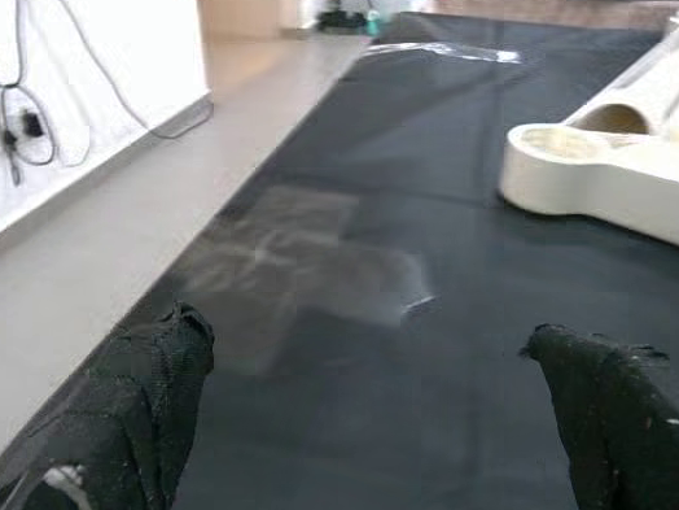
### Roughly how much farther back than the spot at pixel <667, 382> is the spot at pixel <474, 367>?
143 millimetres

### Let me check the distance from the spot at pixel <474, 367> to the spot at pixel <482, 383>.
8 millimetres

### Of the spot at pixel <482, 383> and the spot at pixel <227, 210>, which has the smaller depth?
The spot at pixel <482, 383>

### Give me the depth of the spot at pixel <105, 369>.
73 millimetres

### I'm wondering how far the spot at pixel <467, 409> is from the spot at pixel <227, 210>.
181 millimetres

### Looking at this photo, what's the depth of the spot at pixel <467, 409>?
195 millimetres

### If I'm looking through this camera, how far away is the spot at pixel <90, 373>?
73 millimetres

